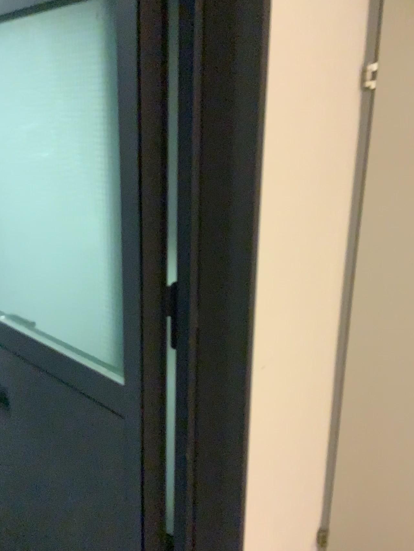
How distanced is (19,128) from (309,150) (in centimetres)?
71

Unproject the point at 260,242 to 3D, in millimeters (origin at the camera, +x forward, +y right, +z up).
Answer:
(975, 99, 61)

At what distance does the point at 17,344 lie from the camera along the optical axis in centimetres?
148

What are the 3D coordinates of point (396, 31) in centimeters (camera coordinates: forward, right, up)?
(138, 50, 64)

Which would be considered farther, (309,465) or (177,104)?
(309,465)

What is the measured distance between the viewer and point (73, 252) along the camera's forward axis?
123 centimetres

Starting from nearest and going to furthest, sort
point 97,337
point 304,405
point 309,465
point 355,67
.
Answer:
1. point 97,337
2. point 355,67
3. point 304,405
4. point 309,465

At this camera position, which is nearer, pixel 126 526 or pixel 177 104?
pixel 177 104

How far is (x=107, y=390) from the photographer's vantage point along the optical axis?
47.6 inches

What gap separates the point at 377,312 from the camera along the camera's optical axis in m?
1.57

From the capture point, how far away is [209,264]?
3.22 feet

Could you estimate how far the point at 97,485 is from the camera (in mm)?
1319

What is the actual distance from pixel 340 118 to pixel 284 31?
384mm

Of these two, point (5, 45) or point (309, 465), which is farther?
point (309, 465)

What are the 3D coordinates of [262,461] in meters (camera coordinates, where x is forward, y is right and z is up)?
(1.25, 0.13, -0.44)

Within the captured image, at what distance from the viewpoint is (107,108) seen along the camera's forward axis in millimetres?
1053

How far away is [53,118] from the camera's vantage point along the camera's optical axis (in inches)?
46.8

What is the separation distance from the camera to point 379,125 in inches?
57.0

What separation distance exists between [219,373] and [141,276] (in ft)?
0.83

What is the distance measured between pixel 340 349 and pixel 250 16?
1.10 metres

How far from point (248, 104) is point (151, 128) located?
0.71 ft

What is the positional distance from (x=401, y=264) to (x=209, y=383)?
75 centimetres

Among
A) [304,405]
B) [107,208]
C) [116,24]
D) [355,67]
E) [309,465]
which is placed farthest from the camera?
[309,465]
